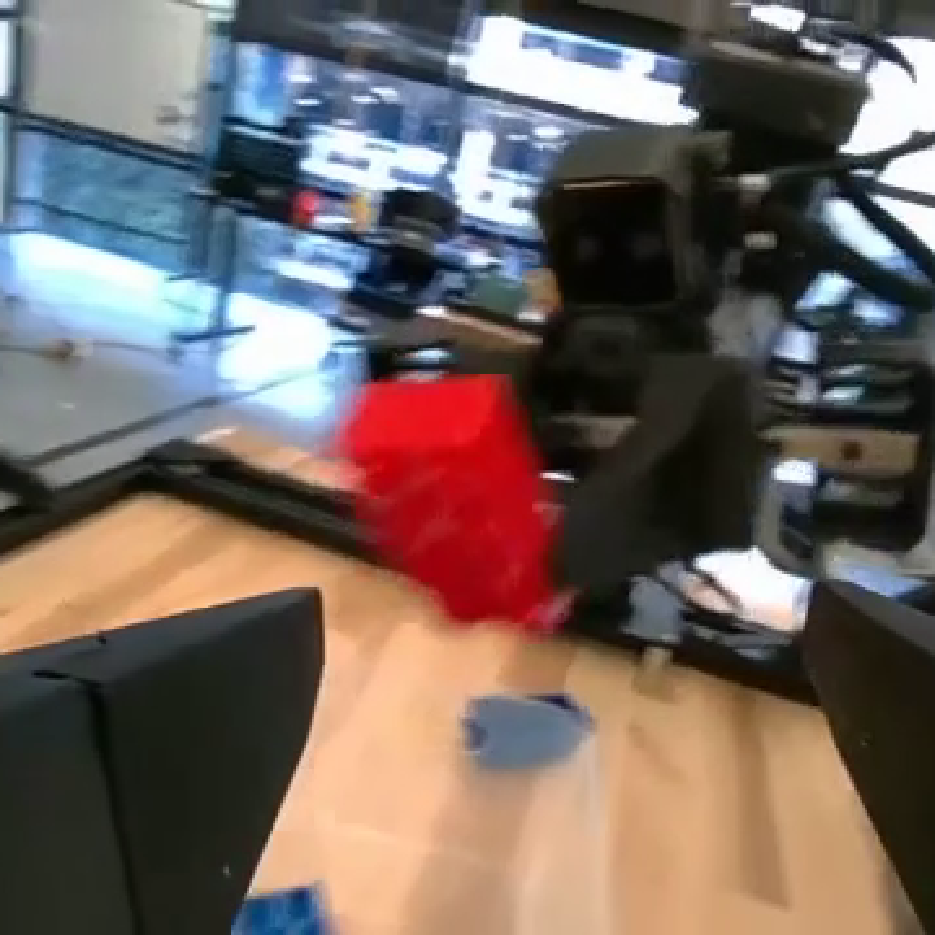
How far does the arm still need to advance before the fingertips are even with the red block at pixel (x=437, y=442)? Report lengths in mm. I'd say 64 mm.
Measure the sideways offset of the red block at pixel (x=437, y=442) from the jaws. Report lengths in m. 0.021 m to the left.
